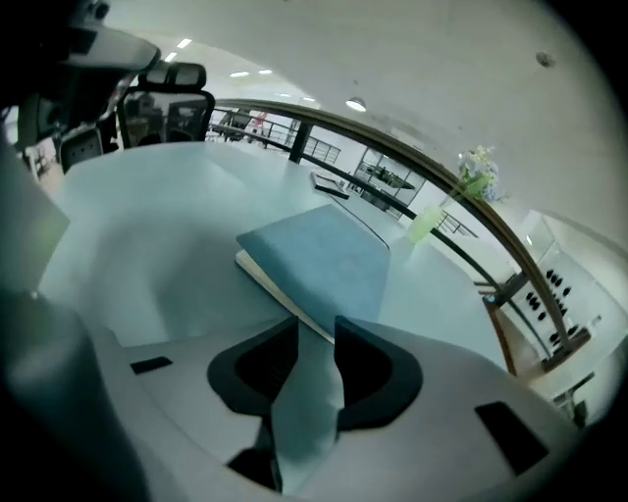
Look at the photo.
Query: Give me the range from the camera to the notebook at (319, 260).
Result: 0.169 m
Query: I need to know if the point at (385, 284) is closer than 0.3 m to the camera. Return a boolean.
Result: True
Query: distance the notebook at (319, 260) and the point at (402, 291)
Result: 0.130 m
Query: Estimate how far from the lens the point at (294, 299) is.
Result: 0.127 m
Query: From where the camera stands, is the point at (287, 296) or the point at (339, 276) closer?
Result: The point at (287, 296)
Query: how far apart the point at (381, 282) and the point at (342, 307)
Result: 0.079 m
